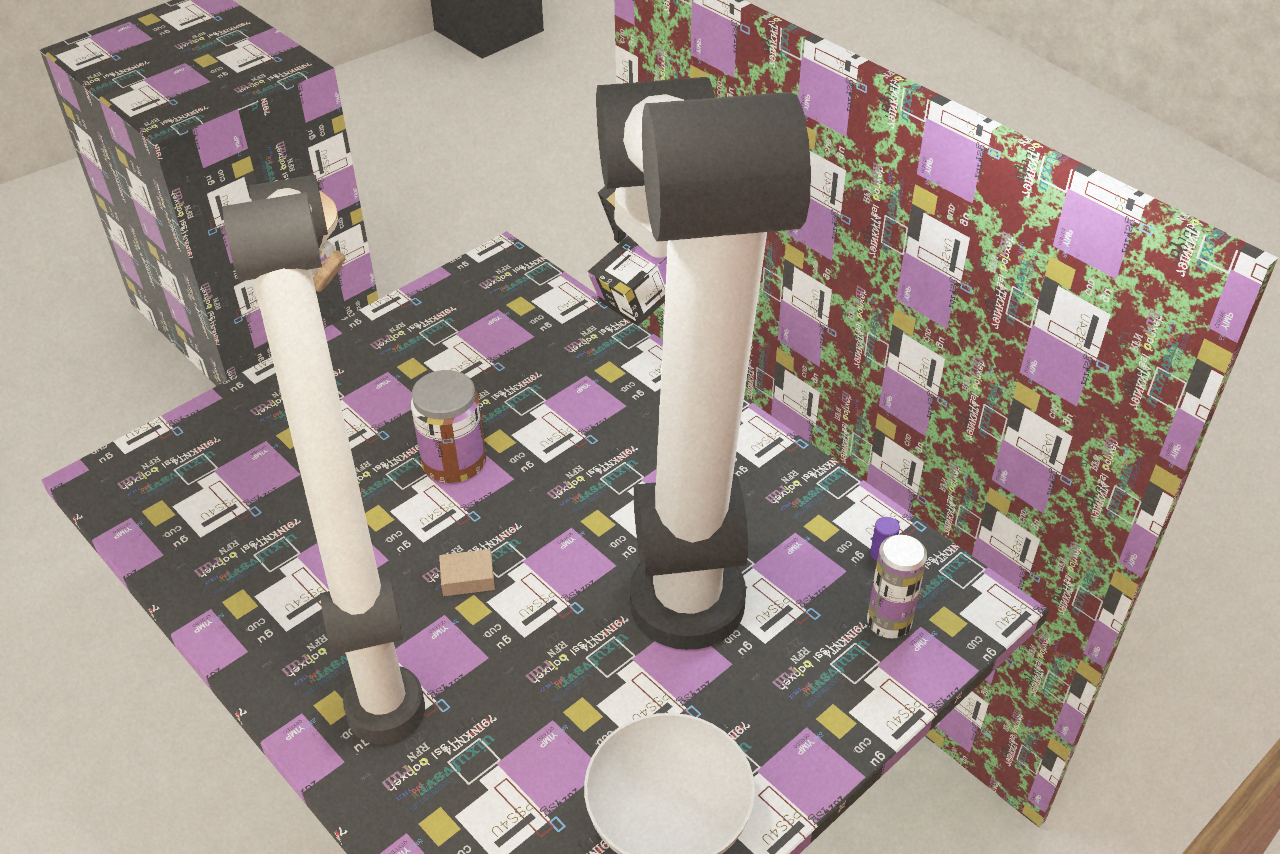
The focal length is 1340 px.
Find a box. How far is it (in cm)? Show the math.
Pixel: (466, 572)
Opposite edges: (441, 575), (492, 569)
Size in pixels = √((492 - 441)² + (575 - 569)²) = 51 px
Actual size ≈ 6.3 cm
Depth = focal length × actual size / size in pixels = 1340 × 6.3 / 51 = 165.5 cm
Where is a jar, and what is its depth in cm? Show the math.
Pixel: (448, 426)
Opposite edges: (440, 370), (455, 482)
Size in pixels = √((455 - 440)² + (482 - 370)²) = 113 px
Actual size ≈ 14.9 cm
Depth = focal length × actual size / size in pixels = 1340 × 14.9 / 113 = 176.7 cm
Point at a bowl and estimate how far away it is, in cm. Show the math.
Pixel: (669, 787)
Opposite edges: (584, 783), (753, 783)
Size in pixels = 753 - 584 = 169 px
Actual size ≈ 17.6 cm
Depth = focal length × actual size / size in pixels = 1340 × 17.6 / 169 = 139.6 cm
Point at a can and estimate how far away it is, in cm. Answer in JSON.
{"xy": [896, 586], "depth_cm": 150.1}
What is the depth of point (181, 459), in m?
1.79
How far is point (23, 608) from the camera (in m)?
2.67
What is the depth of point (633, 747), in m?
1.44
